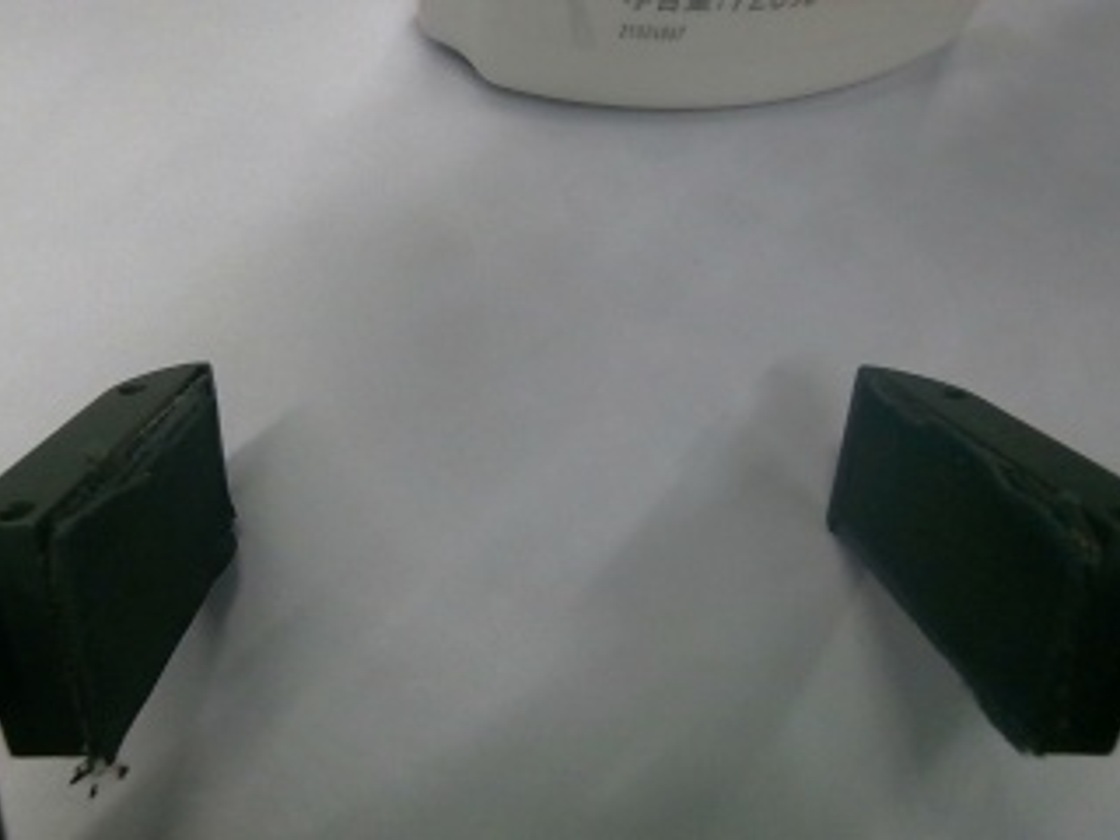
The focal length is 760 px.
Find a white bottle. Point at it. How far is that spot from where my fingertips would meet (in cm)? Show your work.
Where the fingertips would meet: pixel (551, 433), depth ≈ 11.2 cm
White bottle: pixel (638, 54), depth ≈ 13.2 cm
Forward = object depth − fingertip depth = 13.2 − 11.2 = 2.0 cm
Right of the fingertips ≈ 1.7 cm
Down from the fingertips ≈ -6.6 cm
Straight-line distance = √(forward² + right² + down²) = √(2.0² + 1.7² + (-6.6)²) = 7.1 cm
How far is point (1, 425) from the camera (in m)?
0.108
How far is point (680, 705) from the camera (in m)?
0.094
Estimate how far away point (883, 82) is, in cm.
13.9
